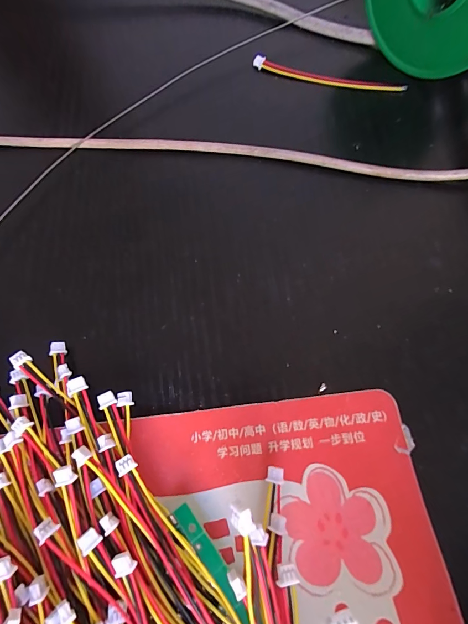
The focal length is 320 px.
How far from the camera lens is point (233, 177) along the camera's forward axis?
0.15 metres

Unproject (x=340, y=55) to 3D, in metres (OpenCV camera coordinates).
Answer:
(0.056, -0.135, 0.170)

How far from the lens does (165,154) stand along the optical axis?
15.2 cm

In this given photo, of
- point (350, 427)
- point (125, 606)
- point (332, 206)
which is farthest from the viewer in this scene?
point (332, 206)

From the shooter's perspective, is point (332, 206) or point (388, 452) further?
point (332, 206)

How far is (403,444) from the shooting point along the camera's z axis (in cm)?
10.6

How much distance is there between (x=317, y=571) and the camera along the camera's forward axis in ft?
0.32

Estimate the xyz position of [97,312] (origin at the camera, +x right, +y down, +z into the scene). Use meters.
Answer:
(-0.054, 0.000, 0.127)

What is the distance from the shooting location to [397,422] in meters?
0.11

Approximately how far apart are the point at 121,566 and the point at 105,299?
88 mm

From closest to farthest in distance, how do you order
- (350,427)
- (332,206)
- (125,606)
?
(125,606) → (350,427) → (332,206)

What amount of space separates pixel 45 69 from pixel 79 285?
11.98 inches

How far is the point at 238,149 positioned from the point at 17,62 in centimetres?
30.1

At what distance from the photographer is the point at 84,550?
8.7 cm

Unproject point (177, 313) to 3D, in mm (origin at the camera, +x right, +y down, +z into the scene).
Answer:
(-22, 1, 126)

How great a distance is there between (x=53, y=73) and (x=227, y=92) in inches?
9.62

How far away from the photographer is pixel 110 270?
0.13 meters

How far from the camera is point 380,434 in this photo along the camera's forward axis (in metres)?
0.11

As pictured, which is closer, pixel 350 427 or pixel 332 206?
pixel 350 427

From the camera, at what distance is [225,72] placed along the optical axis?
16.7 cm

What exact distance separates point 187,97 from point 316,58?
0.07m

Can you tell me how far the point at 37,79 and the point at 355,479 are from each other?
43.1 centimetres

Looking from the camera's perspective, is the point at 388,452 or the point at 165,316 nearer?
the point at 388,452
